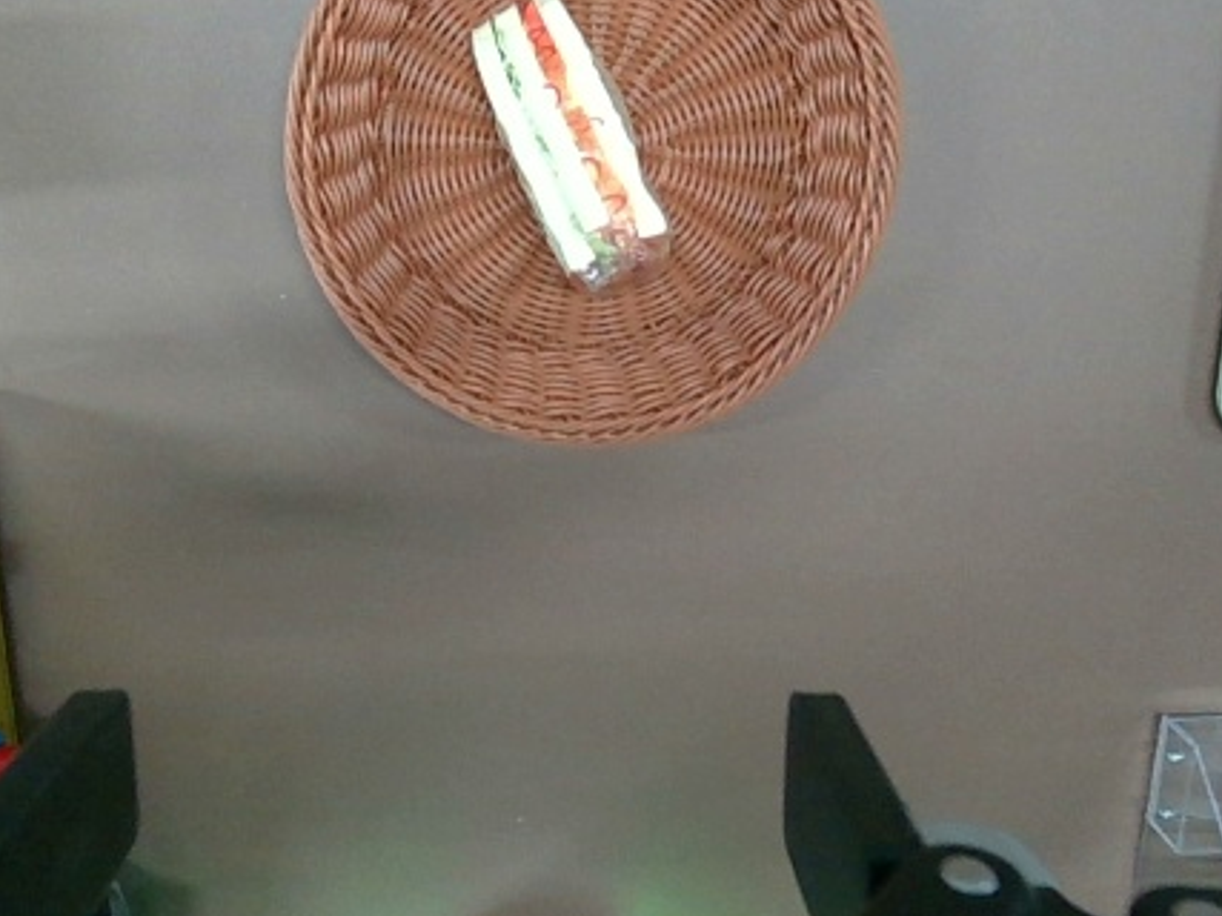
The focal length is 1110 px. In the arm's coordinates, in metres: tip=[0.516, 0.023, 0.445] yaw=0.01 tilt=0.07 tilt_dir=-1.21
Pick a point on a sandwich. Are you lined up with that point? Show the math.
Sandwich: pixel (568, 141)
Going straight down, the gripper lands at: (501, 263)
Error right in the picture: about 0.032 m
Error up in the picture: about 0.067 m
Picture right, in the arm's axes = (cos(yaw), sin(yaw)) = (cos(0.01), sin(0.01)) = (1.000, 0.010)
Picture up, in the arm's axes = (-sin(yaw), cos(yaw)) = (-0.010, 1.000)
Move = error right * picture right + error up * picture up = 0.032 * (1.000, 0.010) + 0.067 * (-0.010, 1.000) = (0.031, 0.067) m
Goal = tip + move = (0.516, 0.023) + (0.031, 0.067) = (0.547, 0.090) m
Distance to move = sqrt(0.031^2 + 0.067^2) = 0.074 m
Lined up (within 0.02 m)? 0.074 >= 0.02, so no
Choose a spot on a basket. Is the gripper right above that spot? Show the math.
Basket: pixel (402, 227)
Going straight down, the gripper lands at: (501, 263)
Error right in the picture: about -0.051 m
Error up in the picture: about 0.020 m
Picture right, in the arm's axes = (cos(yaw), sin(yaw)) = (cos(0.01), sin(0.01)) = (1.000, 0.010)
Picture up, in the arm's axes = (-sin(yaw), cos(yaw)) = (-0.010, 1.000)
Move = error right * picture right + error up * picture up = -0.051 * (1.000, 0.010) + 0.020 * (-0.010, 1.000) = (-0.051, 0.019) m
Goal = tip + move = (0.516, 0.023) + (-0.051, 0.019) = (0.465, 0.042) m
Distance to move = sqrt((-0.051)^2 + 0.019^2) = 0.054 m
Lined up (within 0.02 m)? 0.054 >= 0.02, so no
